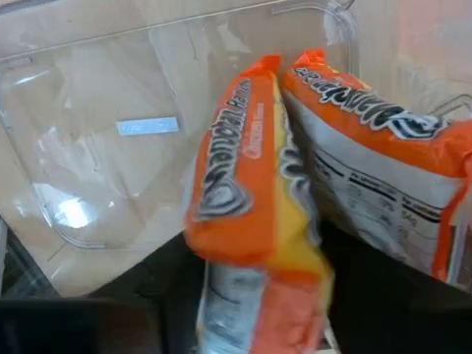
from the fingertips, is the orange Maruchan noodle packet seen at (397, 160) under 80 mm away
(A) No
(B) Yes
B
